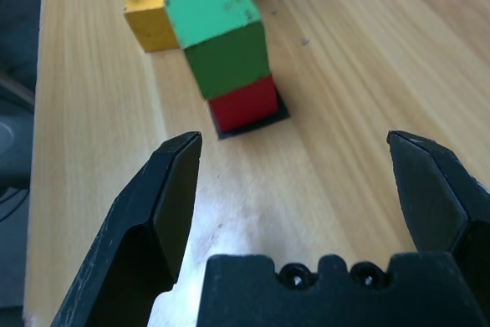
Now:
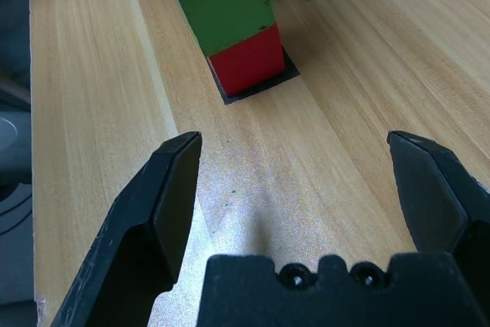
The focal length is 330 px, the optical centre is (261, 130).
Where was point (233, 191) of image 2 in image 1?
[219, 225]
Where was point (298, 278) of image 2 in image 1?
on the gripper
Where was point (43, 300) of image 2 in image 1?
[32, 318]
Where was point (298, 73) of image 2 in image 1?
[289, 115]
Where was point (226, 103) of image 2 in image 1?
[219, 139]
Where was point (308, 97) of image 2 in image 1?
[296, 140]
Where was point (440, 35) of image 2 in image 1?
[421, 92]
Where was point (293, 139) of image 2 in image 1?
[279, 180]
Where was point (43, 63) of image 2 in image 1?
[49, 82]
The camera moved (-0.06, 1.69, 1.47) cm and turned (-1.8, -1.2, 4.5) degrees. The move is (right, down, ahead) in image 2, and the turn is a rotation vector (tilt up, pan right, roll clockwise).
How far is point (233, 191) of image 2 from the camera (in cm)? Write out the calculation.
Same point in image 1: (219, 225)
Lens distortion: small
Corrected for the turn = (219, 225) rotated by (1.8, 1.2, -4.5) degrees = (233, 216)
Parallax in y = 216 - 191 = 25 px
Pixels from centre = 216 - 130 = 86 px
Depth = (focal length * move down - pixels from centre * move ahead) / parallax = (330 * 1.69 - 86 * 1.47) / 25 = (557.7 - 126.42) / 25 = 431.28 / 25 = 17.3 cm
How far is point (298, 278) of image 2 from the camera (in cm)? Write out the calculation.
Same point in image 1: it moves with the camera, so can't triangulate
Depth: about 6.2 cm
